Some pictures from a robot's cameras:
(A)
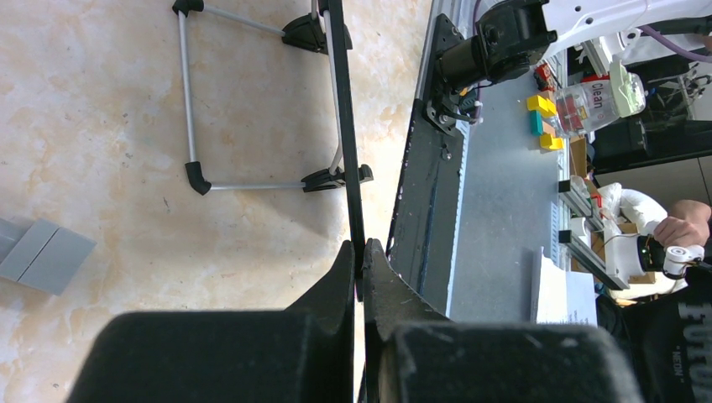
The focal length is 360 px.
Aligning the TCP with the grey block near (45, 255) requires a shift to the left.
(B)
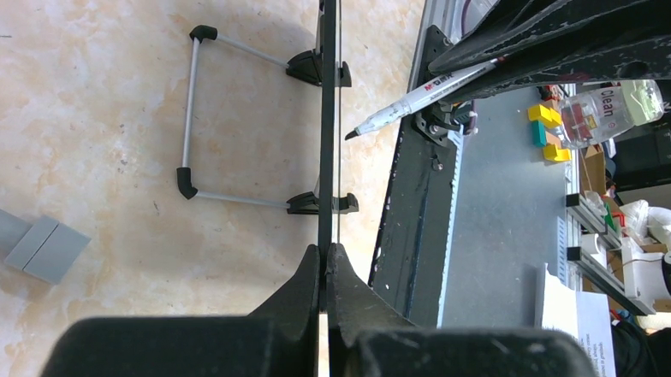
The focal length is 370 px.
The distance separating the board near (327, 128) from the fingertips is 5.4 cm.
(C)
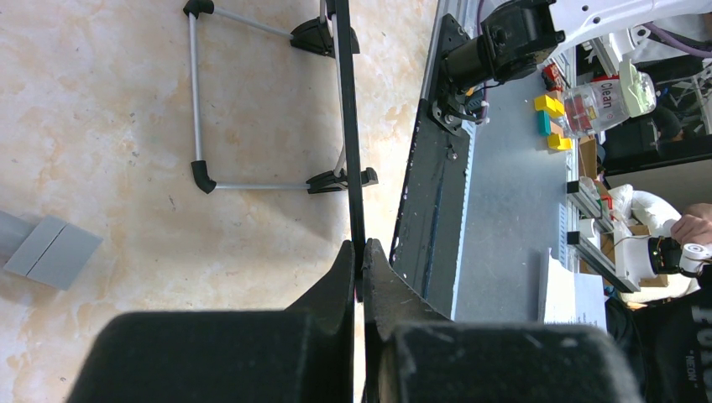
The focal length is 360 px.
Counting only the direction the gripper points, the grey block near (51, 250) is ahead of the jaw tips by 2.0 cm.
